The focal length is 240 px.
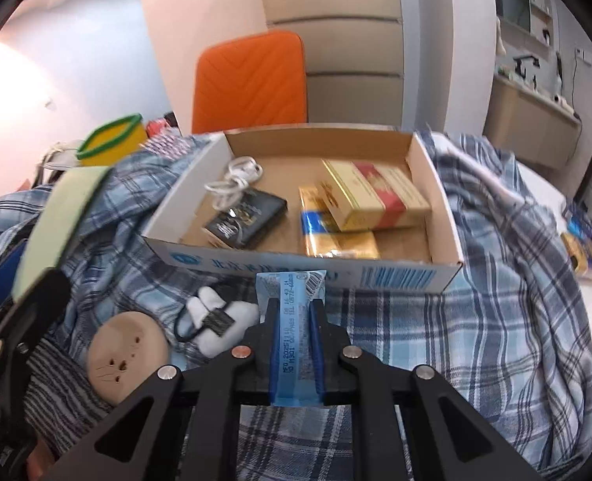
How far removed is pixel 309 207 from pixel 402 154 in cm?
15.2

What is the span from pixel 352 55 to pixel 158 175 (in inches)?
33.64

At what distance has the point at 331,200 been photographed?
175 millimetres

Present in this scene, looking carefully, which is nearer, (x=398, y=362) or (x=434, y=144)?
(x=398, y=362)

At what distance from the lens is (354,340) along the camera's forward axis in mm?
145

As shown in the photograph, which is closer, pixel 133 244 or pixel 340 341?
pixel 340 341

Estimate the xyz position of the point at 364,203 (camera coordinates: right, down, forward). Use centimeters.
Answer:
(4.7, -2.6, 15.8)

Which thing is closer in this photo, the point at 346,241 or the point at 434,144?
the point at 346,241

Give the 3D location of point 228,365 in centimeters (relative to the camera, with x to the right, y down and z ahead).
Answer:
(-2.2, 4.1, 6.9)

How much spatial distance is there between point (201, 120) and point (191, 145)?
12.89 inches

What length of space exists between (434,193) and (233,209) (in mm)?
175

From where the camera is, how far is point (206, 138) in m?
0.37

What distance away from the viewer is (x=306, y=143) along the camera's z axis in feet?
0.91

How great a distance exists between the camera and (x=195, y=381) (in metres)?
0.07

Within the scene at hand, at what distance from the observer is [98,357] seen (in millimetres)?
123

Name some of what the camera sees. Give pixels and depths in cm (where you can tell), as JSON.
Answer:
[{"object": "grey striped fabric", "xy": [57, 390]}, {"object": "gold-and-blue carton", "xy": [332, 233], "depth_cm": 17.9}, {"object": "blue sachet", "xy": [292, 327], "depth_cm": 10.9}, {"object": "plaid cloth", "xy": [489, 335], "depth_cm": 12.0}]

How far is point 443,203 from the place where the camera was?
15.9 cm

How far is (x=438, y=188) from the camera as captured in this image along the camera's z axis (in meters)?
0.17
